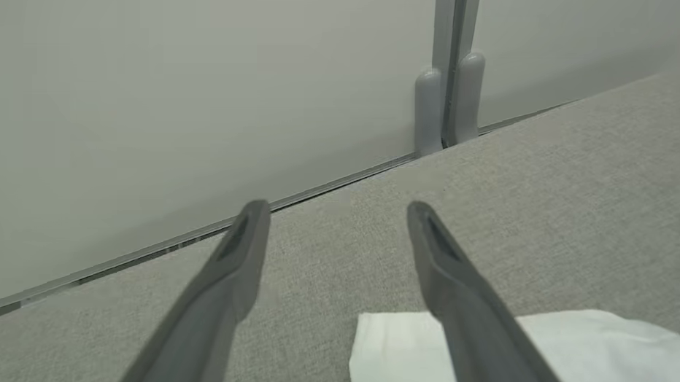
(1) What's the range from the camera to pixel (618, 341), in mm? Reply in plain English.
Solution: The distance between the lens and pixel (618, 341) is 146 mm.
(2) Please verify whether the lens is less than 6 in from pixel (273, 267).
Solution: No.
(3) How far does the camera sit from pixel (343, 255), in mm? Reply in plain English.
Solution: Along the camera's viewing axis, pixel (343, 255) is 205 mm out.
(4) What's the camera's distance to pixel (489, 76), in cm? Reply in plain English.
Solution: The z-distance from the camera to pixel (489, 76) is 51.5 cm.
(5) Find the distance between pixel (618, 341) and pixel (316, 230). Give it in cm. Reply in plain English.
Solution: The distance of pixel (618, 341) from pixel (316, 230) is about 15.9 cm.
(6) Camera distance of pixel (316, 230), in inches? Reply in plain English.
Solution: From where the picture was taken, pixel (316, 230) is about 8.8 in away.
